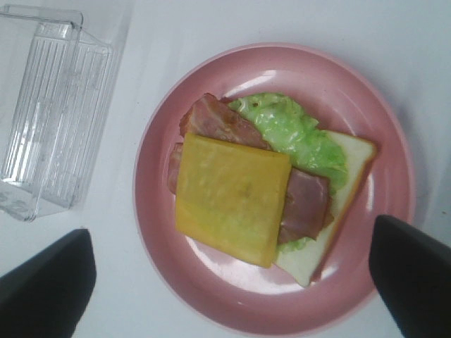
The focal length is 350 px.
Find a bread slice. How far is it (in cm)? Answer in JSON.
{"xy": [299, 258], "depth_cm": 24.7}
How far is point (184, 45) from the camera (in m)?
0.326
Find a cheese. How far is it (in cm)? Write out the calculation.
Pixel: (230, 183)
Edge pixels: (220, 250), (239, 145)
Size in pixels = sqrt((239 - 220)^2 + (250 - 145)^2) = 107 px
Physical size ≈ 8.0 cm
Depth = focal length * physical size / size in pixels = 350 * 8.0 / 107 = 26.2 cm
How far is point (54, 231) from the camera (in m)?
0.375
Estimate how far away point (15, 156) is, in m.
0.406
